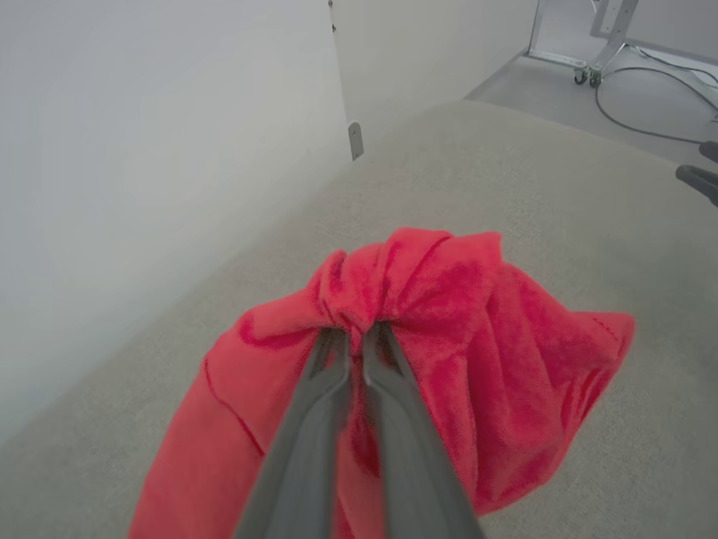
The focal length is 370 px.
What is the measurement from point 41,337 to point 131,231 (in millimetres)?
152

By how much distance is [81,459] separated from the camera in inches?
12.66

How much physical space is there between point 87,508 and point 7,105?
346mm

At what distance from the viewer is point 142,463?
12.11 inches

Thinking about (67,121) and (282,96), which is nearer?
(67,121)

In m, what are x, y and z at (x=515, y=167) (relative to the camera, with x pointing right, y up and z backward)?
(0.197, 0.129, -0.452)

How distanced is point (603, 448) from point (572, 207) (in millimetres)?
249

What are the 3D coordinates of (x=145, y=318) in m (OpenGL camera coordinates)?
(-0.287, -0.066, -0.493)

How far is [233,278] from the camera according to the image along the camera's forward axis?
1.389ft

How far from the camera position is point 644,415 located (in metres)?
0.276

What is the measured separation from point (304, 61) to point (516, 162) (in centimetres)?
32.4

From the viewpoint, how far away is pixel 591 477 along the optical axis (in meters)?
0.258

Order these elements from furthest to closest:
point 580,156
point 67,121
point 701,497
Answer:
point 580,156
point 67,121
point 701,497

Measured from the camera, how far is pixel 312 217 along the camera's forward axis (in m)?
0.466

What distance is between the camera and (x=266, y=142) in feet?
1.708

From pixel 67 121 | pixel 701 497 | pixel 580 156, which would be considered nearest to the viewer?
pixel 701 497

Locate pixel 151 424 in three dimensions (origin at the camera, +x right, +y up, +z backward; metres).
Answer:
(-0.186, -0.139, -0.329)

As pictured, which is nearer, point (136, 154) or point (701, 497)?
point (701, 497)

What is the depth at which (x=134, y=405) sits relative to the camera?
1.131 ft

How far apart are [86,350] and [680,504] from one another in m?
0.604

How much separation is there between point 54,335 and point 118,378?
12.1cm

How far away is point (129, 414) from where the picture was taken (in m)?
0.340
